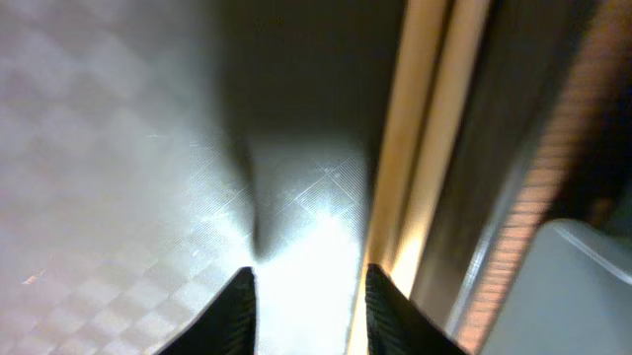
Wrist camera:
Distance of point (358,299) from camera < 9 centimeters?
No
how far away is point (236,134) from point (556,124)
8.5 centimeters
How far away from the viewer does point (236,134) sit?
8.7 centimeters
